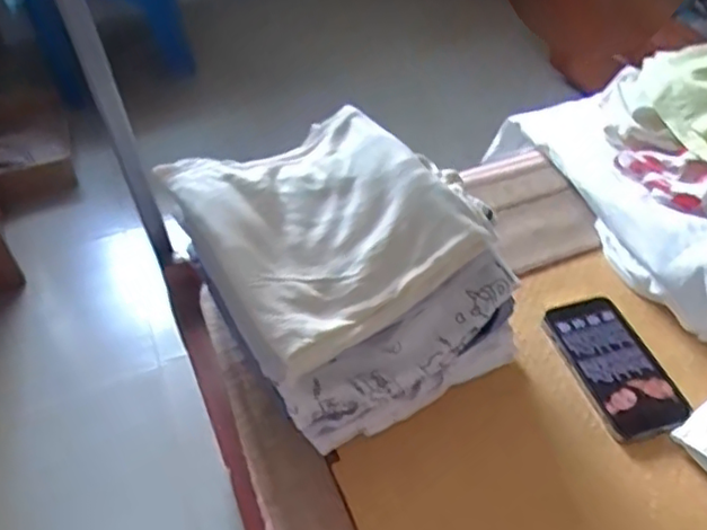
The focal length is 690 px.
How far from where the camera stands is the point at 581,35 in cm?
164.1

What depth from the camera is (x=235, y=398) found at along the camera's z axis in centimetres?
64.3

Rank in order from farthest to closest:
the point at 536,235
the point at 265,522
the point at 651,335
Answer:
the point at 536,235 > the point at 651,335 > the point at 265,522

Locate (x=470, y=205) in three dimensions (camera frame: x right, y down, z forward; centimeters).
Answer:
(9.8, -4.9, 57.8)

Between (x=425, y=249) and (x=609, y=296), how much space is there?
9.52 inches

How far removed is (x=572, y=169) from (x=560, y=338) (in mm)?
233

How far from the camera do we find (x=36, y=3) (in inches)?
64.59

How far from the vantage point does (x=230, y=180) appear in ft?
1.982

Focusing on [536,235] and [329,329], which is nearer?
[329,329]

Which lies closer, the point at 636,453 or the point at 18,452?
the point at 636,453

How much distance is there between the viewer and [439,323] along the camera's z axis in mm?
573

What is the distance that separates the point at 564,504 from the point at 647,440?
94 mm

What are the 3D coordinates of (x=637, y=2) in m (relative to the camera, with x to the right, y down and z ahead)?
(0.609, -0.562, 1.492)

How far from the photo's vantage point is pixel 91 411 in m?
1.267

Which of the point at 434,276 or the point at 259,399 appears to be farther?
the point at 259,399

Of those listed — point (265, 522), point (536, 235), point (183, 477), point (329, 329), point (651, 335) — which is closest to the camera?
point (329, 329)

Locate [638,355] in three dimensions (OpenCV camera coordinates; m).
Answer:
(0.259, 0.083, 0.632)

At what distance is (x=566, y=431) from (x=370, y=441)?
0.167m

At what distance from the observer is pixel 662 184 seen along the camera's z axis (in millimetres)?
690

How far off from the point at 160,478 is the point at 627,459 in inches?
35.26

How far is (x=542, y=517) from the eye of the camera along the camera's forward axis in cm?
54.4

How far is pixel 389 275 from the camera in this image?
0.551 metres

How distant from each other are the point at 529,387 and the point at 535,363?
26 millimetres
